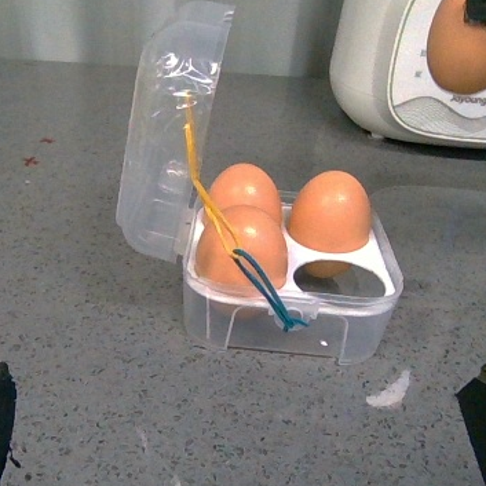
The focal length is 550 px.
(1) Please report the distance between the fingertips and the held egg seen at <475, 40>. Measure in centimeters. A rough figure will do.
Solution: 16 centimeters.
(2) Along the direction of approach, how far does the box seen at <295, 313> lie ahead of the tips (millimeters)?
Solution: 113 millimeters.
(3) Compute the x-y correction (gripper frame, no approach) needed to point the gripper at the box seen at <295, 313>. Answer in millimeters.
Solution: Right by 36 millimeters / down by 62 millimeters.
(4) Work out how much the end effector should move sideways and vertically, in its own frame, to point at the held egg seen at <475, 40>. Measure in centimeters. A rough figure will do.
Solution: Right by 9 centimeters / up by 4 centimeters.
